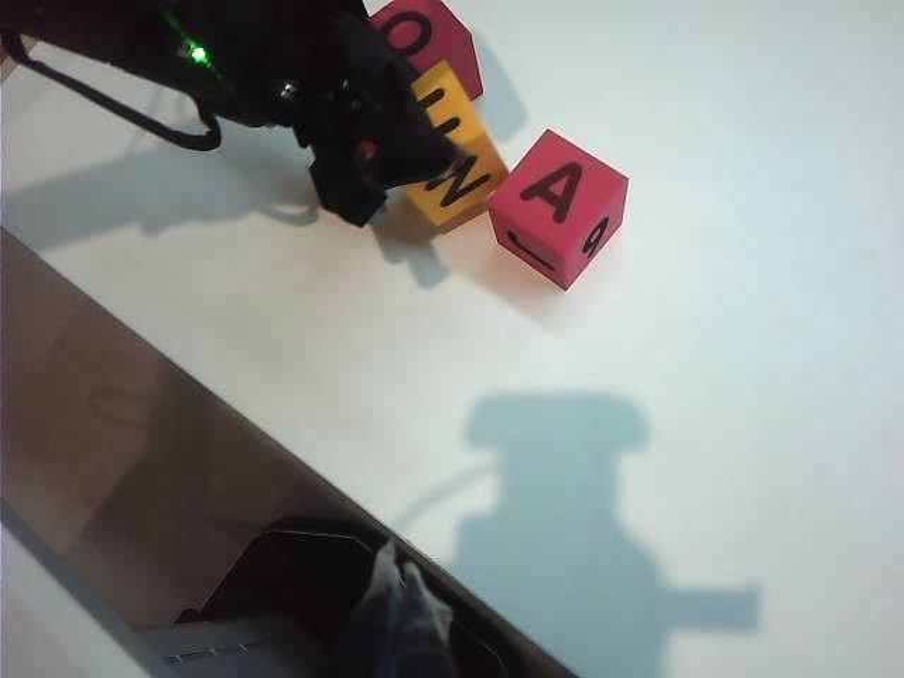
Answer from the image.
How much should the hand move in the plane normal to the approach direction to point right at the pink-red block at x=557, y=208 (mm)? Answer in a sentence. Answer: Move 52 mm to the right and 29 mm down.
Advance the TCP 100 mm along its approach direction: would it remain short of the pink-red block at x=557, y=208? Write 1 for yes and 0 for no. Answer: 1
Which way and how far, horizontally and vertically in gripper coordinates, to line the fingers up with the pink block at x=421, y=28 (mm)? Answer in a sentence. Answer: To center the pink block at x=421, y=28 on the tool axis, the gripper moves 19 mm to the left and 40 mm up.
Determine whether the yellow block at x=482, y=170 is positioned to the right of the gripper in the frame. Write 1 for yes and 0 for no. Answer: 1
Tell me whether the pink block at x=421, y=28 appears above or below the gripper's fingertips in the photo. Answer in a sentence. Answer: The pink block at x=421, y=28 appears above the gripper's fingertips in the photo.
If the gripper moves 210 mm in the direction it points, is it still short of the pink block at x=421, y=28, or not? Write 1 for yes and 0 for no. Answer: 1
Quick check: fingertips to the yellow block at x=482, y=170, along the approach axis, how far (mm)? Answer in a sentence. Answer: That'd be 269 mm.
